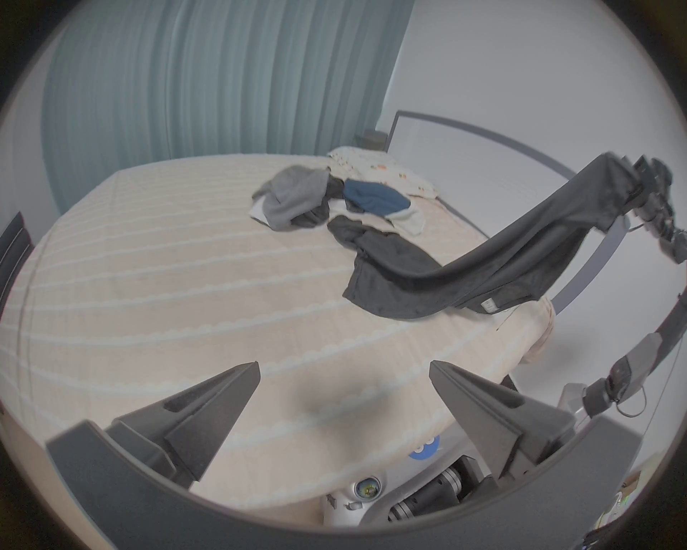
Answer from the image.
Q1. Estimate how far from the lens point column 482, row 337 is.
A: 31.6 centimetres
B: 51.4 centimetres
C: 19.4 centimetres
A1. A

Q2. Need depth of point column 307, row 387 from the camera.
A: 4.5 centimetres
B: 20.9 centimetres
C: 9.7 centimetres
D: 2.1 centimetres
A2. B

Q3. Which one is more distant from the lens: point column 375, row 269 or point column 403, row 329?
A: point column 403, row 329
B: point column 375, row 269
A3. B

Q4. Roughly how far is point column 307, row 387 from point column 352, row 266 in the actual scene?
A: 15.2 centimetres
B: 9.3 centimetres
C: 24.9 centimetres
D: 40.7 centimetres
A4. C

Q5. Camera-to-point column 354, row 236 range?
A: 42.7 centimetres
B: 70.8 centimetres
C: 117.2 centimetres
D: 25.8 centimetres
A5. A

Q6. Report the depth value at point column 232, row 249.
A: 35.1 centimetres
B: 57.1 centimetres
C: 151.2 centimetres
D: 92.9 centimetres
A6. A

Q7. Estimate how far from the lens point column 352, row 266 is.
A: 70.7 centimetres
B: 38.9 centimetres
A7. B

